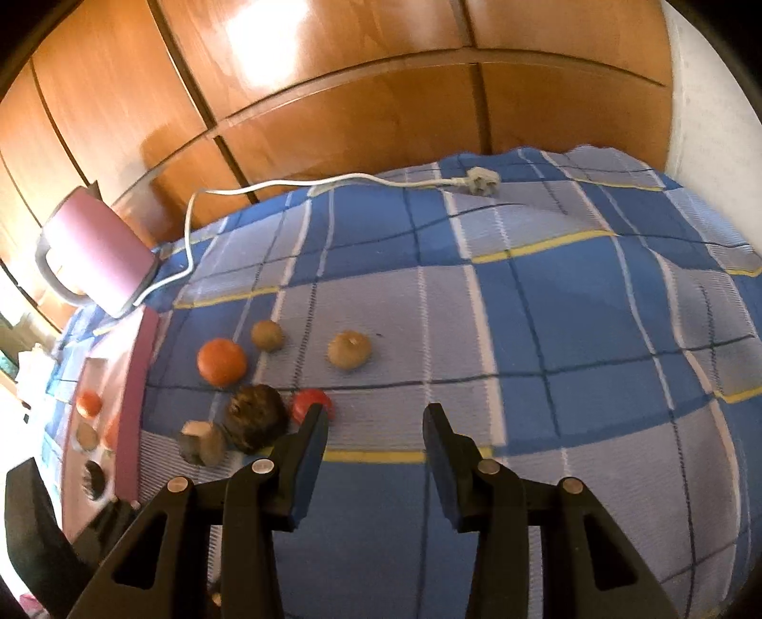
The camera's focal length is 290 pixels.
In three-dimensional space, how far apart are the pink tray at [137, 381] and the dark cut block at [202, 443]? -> The direct distance between the pink tray at [137, 381] and the dark cut block at [202, 443] works out to 15 cm.
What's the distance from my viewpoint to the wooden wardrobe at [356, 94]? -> The wooden wardrobe at [356, 94] sits 30 cm from the camera.
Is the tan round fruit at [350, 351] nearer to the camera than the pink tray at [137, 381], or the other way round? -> Of the two, the pink tray at [137, 381] and the tan round fruit at [350, 351], the one nearest the camera is the tan round fruit.
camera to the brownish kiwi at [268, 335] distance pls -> The brownish kiwi at [268, 335] sits 22 cm from the camera.
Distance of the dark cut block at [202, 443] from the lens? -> From the viewpoint of this photo, the dark cut block at [202, 443] is 16 cm away.
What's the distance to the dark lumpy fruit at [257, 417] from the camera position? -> In this image, the depth of the dark lumpy fruit at [257, 417] is roughly 17 cm.
